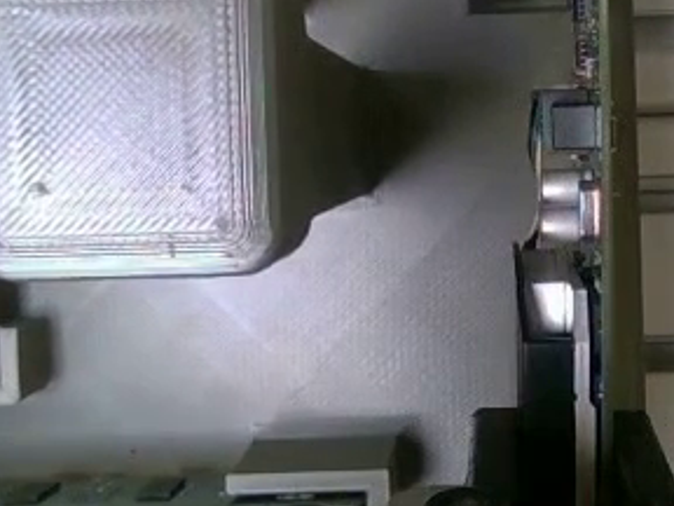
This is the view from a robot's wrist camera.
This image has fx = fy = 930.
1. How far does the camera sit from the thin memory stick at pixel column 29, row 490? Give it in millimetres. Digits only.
235
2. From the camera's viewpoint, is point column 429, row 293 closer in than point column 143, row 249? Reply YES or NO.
NO
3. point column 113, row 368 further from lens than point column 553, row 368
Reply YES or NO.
YES
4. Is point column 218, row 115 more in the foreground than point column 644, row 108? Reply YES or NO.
YES
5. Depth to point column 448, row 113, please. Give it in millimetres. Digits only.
215
